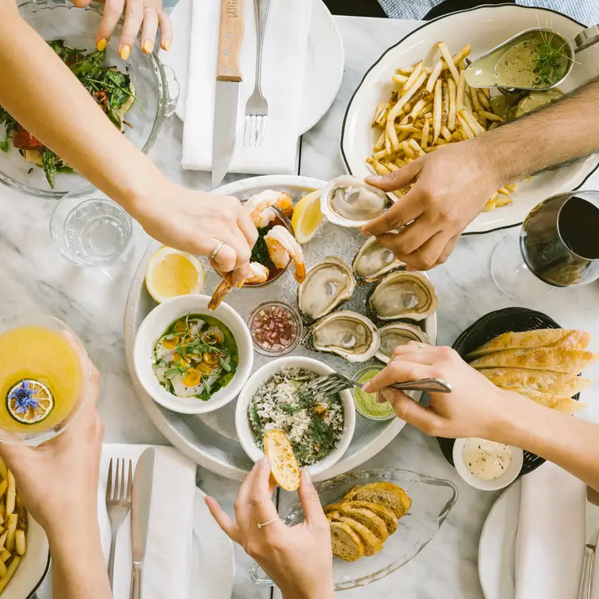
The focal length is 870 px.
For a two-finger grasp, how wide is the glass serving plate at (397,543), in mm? 124 millimeters
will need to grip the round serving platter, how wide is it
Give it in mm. 381 millimeters
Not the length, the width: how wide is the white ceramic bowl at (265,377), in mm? 143 millimeters
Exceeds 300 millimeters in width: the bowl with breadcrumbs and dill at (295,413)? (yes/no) no
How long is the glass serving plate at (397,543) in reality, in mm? 269 millimeters
